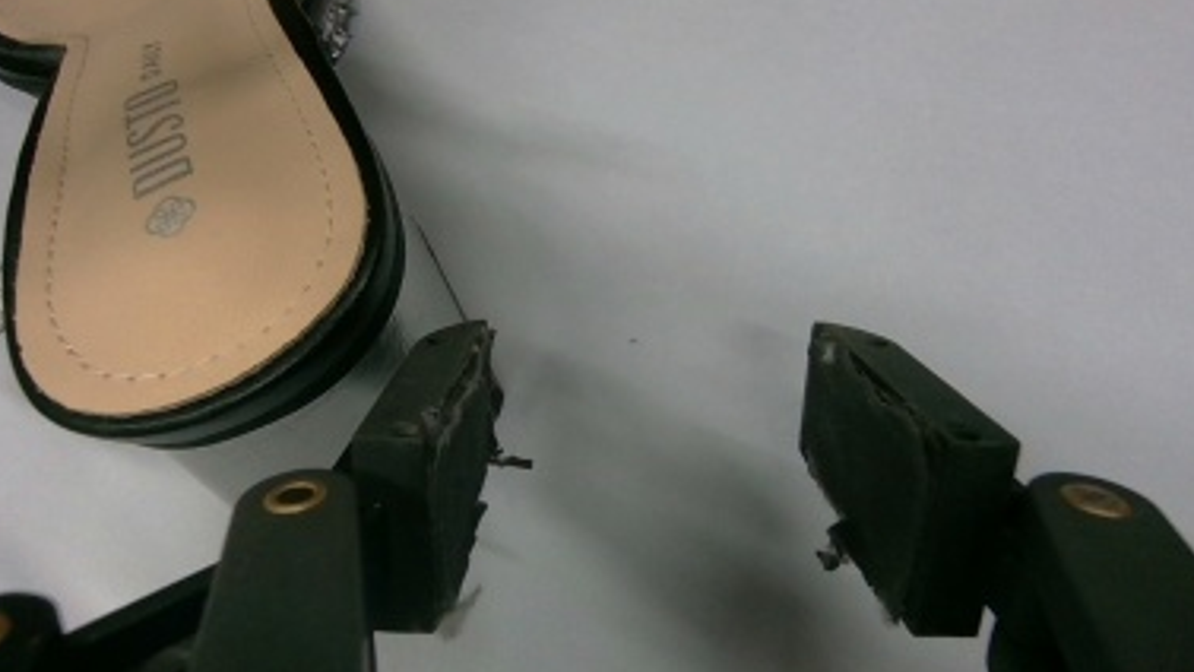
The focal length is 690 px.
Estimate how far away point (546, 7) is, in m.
0.18
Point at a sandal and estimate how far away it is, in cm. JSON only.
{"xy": [204, 264], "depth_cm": 8.9}
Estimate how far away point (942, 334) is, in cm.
13.5
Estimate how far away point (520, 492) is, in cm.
12.8
